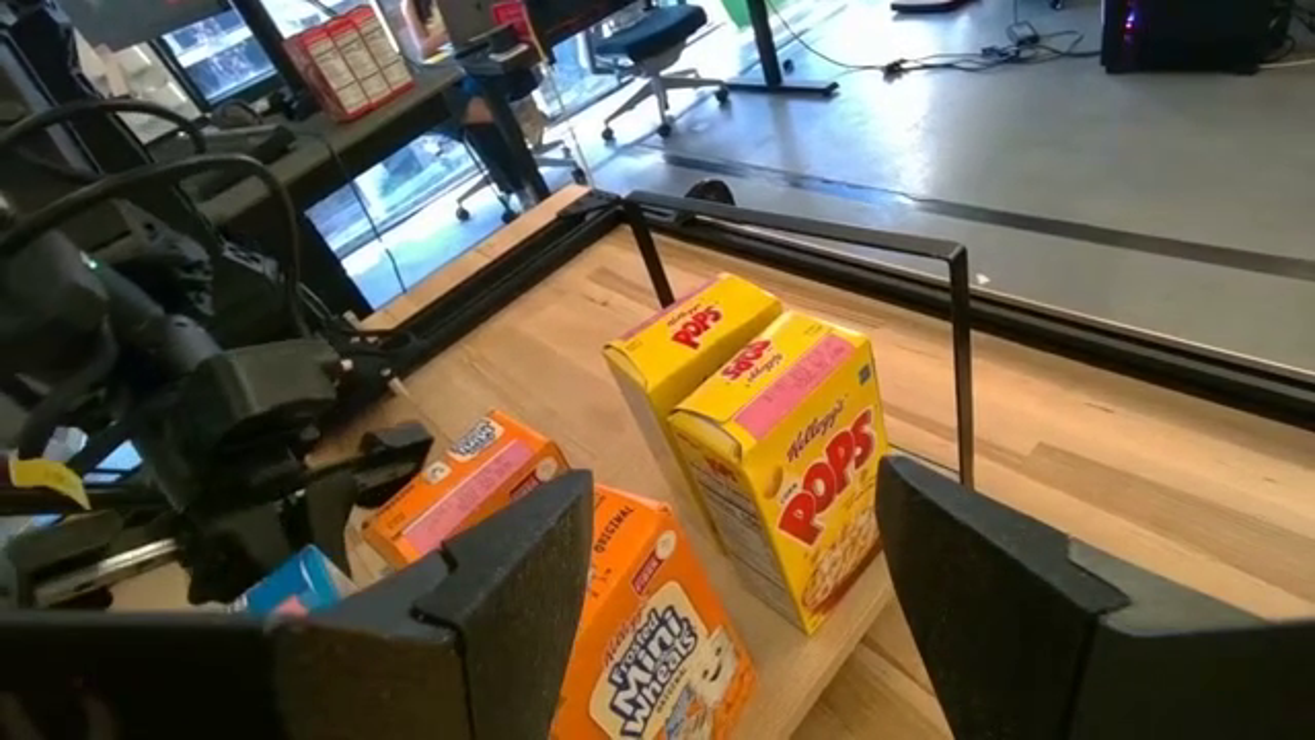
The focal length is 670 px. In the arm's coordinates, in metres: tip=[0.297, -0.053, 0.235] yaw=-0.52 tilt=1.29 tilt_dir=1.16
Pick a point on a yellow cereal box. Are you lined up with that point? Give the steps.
Yellow cereal box: at (777, 424)
Spot straight below the gripper: below the image
Error right in the image ≈ -0.002 m
Error up in the image ≈ 0.102 m
Image right, in the arm's axes = (cos(yaw), sin(yaw)) = (cos(-0.52), sin(-0.52)) = (0.868, -0.497)
Image up, in the arm's axes = (-sin(yaw), cos(yaw)) = (0.497, 0.868)
Move = error right * image right + error up * image up = -0.002 * (0.868, -0.497) + 0.102 * (0.497, 0.868) = (0.049, 0.090) m
Goal = tip + move = (0.297, -0.053) + (0.049, 0.090) = (0.346, 0.037) m
Distance to move = sqrt(0.049^2 + 0.090^2) = 0.102 m
Lined up (within 0.02 m)? 0.102 >= 0.02, so no
